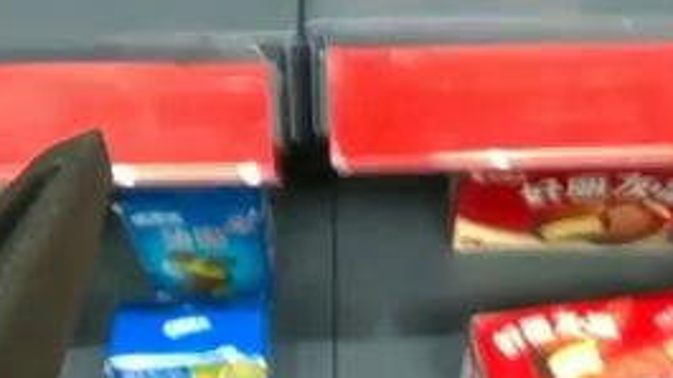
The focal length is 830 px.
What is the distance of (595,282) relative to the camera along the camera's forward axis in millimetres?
672

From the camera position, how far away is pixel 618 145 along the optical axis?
0.281 metres

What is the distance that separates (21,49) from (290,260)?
0.439 meters

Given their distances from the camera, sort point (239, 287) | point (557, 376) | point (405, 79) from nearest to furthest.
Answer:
point (405, 79)
point (557, 376)
point (239, 287)

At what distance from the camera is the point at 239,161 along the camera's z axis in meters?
0.282

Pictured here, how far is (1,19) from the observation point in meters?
0.282

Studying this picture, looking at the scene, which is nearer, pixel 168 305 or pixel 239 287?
pixel 168 305

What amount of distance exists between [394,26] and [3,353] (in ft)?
0.664

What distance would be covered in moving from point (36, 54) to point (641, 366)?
41.4 centimetres

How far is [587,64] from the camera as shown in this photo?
0.881ft

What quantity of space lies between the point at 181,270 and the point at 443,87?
1.296ft

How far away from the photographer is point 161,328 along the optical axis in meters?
0.523

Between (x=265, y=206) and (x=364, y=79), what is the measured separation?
329mm

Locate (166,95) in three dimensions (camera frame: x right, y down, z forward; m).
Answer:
(-0.055, -0.031, 0.274)

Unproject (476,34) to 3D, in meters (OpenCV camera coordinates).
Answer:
(0.046, -0.051, 0.272)

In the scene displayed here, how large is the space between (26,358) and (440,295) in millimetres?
592

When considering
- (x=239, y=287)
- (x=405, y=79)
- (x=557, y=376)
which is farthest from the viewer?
(x=239, y=287)

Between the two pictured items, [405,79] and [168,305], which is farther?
[168,305]

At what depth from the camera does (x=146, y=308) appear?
1.742 ft

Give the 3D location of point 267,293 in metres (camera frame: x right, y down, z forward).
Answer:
(-0.053, 0.081, 0.650)

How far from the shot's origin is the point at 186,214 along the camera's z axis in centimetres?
57.7

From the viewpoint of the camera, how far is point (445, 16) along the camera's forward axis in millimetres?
272

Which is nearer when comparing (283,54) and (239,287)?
(283,54)
